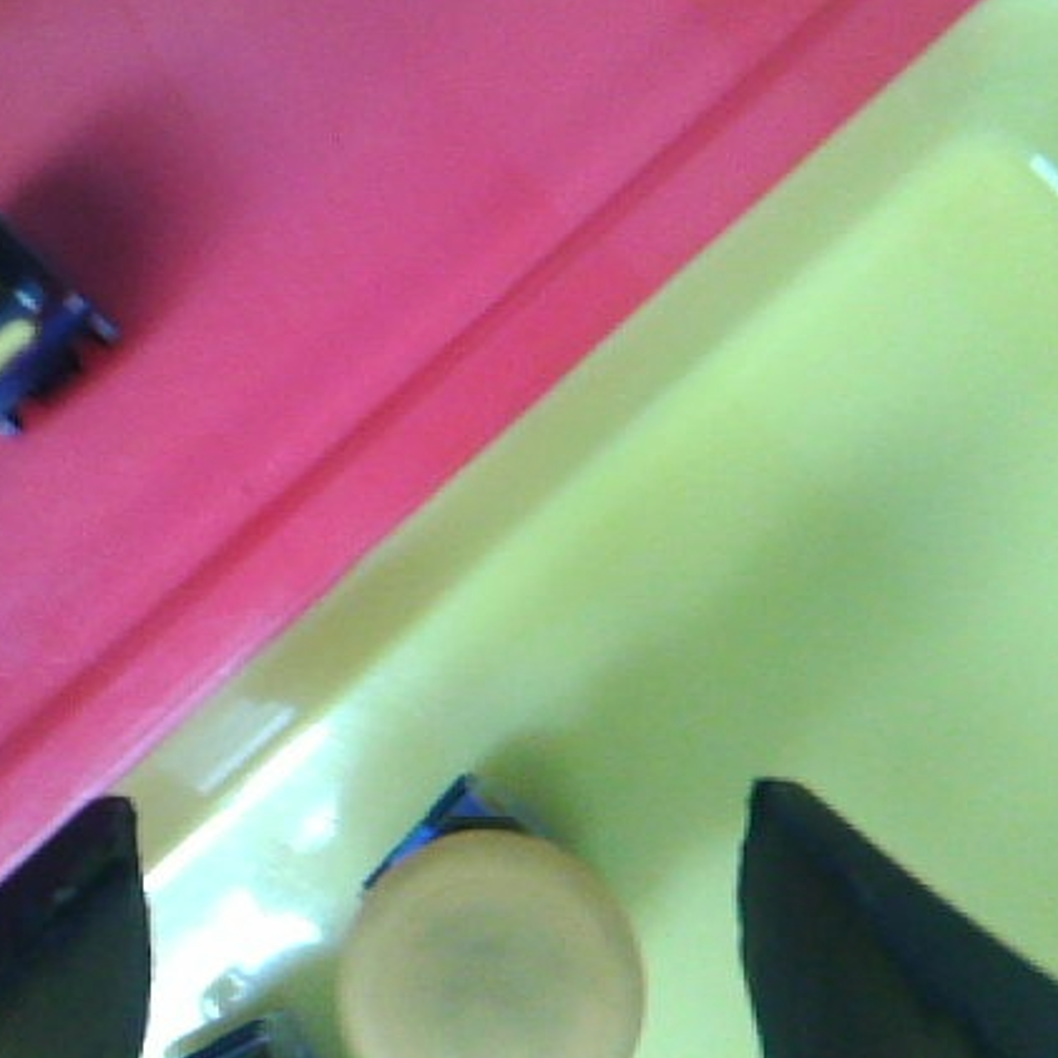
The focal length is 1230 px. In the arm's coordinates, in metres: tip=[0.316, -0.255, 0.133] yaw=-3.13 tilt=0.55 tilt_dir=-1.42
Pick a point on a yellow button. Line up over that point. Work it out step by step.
Yellow button: pixel (488, 986)
Going straight down, the gripper lands at: (493, 858)
Error right in the picture ≈ -0.001 m
Error up in the picture ≈ -0.015 m
Picture right, in the arm's axes = (cos(yaw), sin(yaw)) = (cos(-3.13), sin(-3.13)) = (-1.000, -0.012)
Picture up, in the arm's axes = (-sin(yaw), cos(yaw)) = (0.012, -1.000)
Move = error right × picture right + error up × picture up = -0.001 × (-1.000, -0.012) + (-0.015) × (0.012, -1.000) = (0.001, 0.015) m
Goal = tip + move = (0.316, -0.255) + (0.001, 0.015) = (0.317, -0.240) m
Distance to move = √(0.001² + 0.015²) = 0.015 m
Already lined up (within 0.02 m)? 0.015 < 0.02, so yes
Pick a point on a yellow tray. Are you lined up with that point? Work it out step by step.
Yellow tray: pixel (898, 526)
Going straight down, the gripper lands at: (493, 858)
Error right in the picture ≈ 0.072 m
Error up in the picture ≈ 0.054 m
Picture right, in the arm's axes = (cos(yaw), sin(yaw)) = (cos(-3.13), sin(-3.13)) = (-1.000, -0.012)
Picture up, in the arm's axes = (-sin(yaw), cos(yaw)) = (0.012, -1.000)
Move = error right × picture right + error up × picture up = 0.072 × (-1.000, -0.012) + 0.054 × (0.012, -1.000) = (-0.071, -0.055) m
Goal = tip + move = (0.316, -0.255) + (-0.071, -0.055) = (0.245, -0.310) m
Distance to move = √((-0.071)² + (-0.055)²) = 0.090 m
Lined up (within 0.02 m)? 0.090 ≥ 0.02, so no
